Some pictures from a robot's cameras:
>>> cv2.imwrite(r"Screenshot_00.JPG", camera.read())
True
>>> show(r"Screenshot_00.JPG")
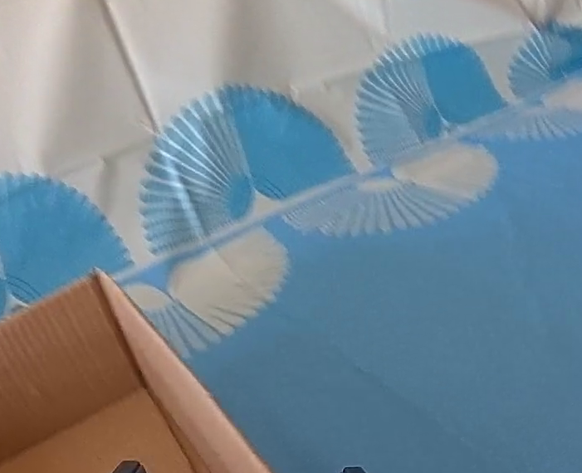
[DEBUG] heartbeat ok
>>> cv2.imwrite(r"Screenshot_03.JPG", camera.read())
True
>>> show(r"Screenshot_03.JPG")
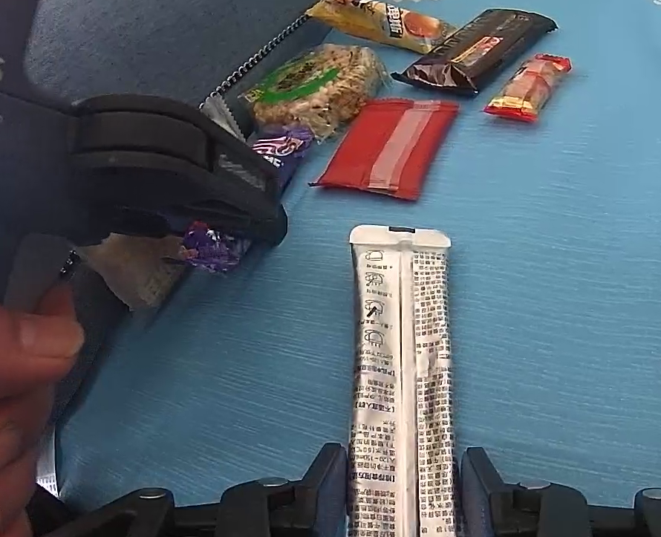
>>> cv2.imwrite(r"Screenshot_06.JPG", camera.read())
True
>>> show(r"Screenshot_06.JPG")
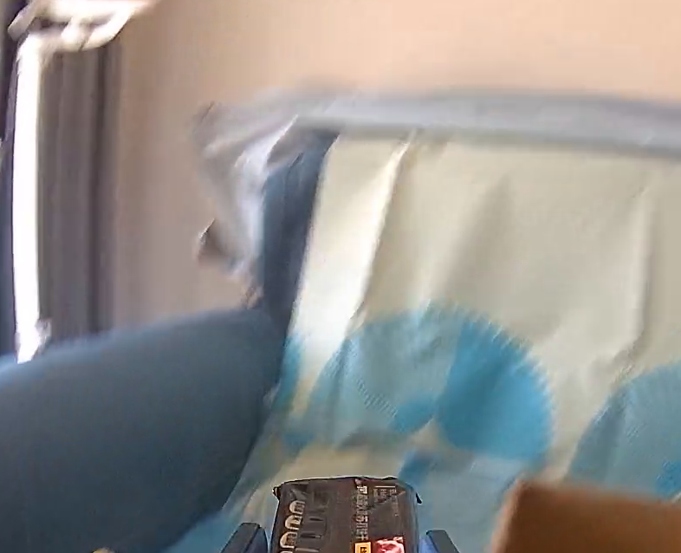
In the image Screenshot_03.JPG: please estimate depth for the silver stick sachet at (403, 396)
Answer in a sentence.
The depth of the silver stick sachet at (403, 396) is 151 millimetres.
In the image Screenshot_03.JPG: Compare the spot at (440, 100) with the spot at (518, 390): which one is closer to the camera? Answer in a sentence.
Comparing the spot at (440, 100) and the spot at (518, 390), the smaller distance from the camera belongs to the spot at (518, 390).
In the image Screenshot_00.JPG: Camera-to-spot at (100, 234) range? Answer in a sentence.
The spot at (100, 234) sits 649 millimetres from the camera.
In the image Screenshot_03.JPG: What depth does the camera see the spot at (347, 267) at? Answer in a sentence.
In camera coordinates, the spot at (347, 267) has a depth of 241 millimetres.
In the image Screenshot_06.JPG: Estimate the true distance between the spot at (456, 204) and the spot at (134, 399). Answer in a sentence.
The spot at (456, 204) and the spot at (134, 399) are 430 millimetres apart.
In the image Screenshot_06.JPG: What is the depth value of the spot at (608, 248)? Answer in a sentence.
The spot at (608, 248) is at a depth of 698 millimetres.
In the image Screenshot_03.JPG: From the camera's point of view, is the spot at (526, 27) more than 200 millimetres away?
Yes
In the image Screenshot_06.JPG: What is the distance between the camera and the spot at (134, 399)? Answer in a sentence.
The camera sees the spot at (134, 399) at a depth of 539 millimetres.
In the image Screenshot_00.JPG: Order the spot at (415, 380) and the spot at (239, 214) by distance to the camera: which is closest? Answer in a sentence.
Of the two, the spot at (415, 380) and the spot at (239, 214), the one nearest the camera is the spot at (415, 380).
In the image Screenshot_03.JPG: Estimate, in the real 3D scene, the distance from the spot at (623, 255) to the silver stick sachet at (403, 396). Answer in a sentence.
The distance from the spot at (623, 255) to the silver stick sachet at (403, 396) is 114 millimetres.
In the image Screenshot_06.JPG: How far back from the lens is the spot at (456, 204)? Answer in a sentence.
The spot at (456, 204) sits 761 millimetres from the camera.
